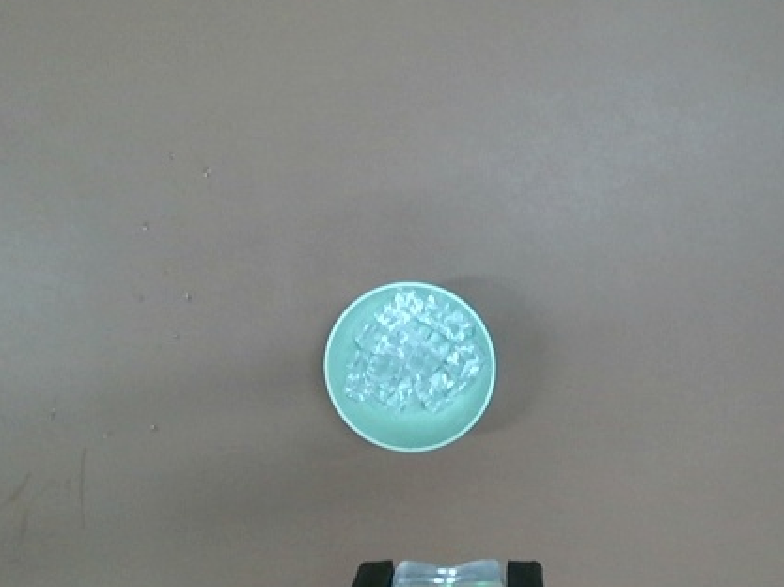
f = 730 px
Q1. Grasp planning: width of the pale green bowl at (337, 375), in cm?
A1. approx. 13.7 centimeters

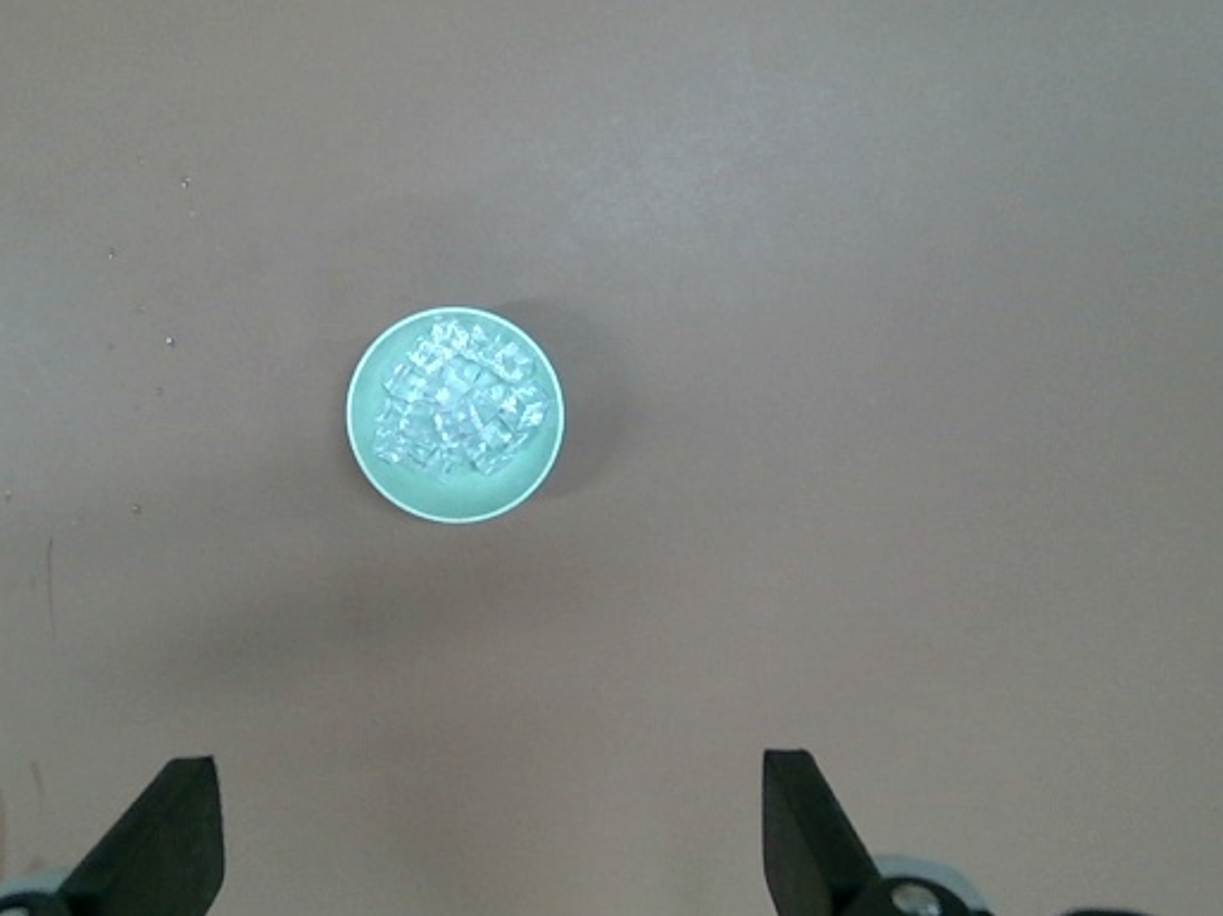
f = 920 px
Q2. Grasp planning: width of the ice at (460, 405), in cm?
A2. approx. 10.2 centimeters

